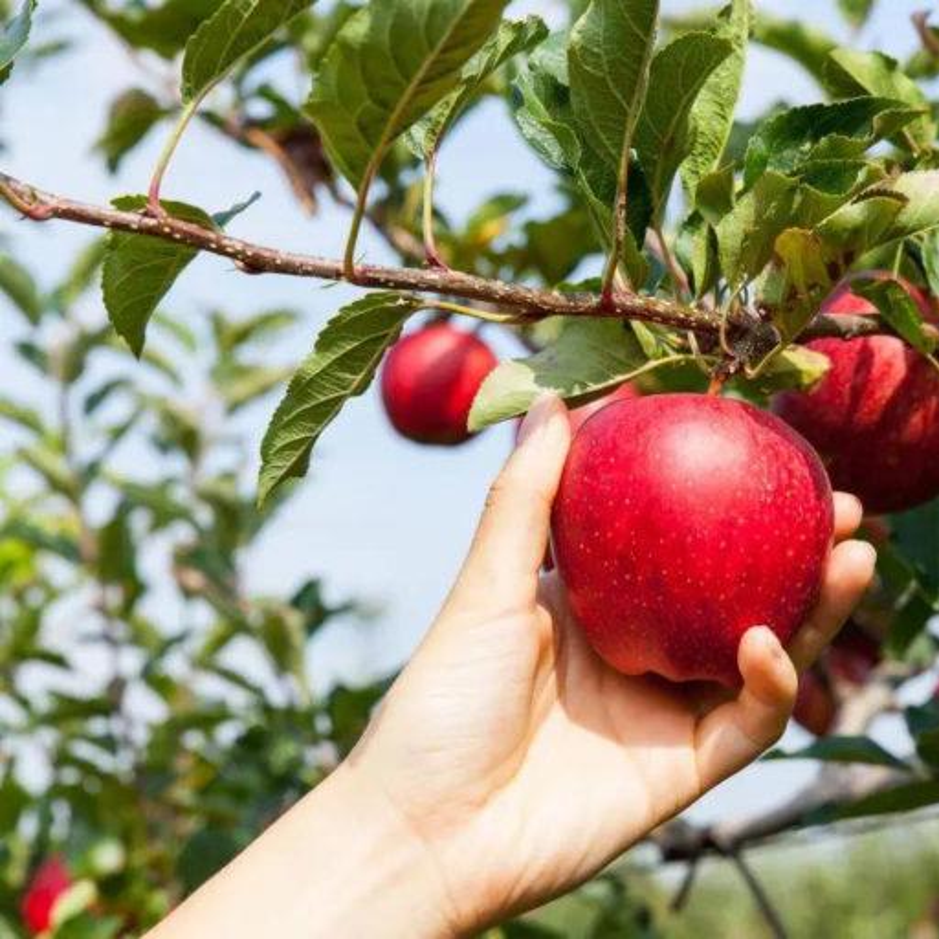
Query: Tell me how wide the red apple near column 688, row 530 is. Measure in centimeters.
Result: 8.2
